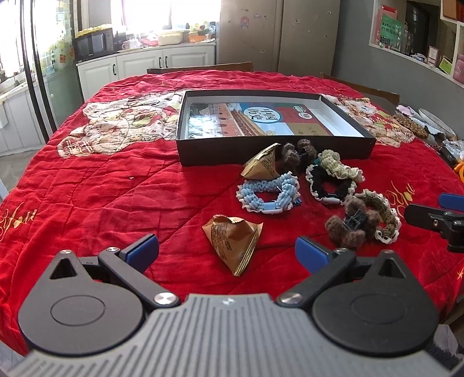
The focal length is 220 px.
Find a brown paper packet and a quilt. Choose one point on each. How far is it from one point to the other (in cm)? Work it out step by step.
Brown paper packet: pixel (234, 237), depth ≈ 17.1 cm
Quilt: pixel (108, 181), depth ≈ 26.1 cm
Difference across the image ≈ 17.4 cm
Depth difference = 26.1 - 17.1 = 9.0 cm
Distance = √(difference across the image² + depth difference²) = √(17.4² + 9.0²) = 19.6 cm
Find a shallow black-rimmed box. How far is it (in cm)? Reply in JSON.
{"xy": [202, 144], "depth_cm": 26.9}
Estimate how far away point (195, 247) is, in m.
0.195
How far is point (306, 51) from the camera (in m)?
1.333
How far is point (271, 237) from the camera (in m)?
0.204
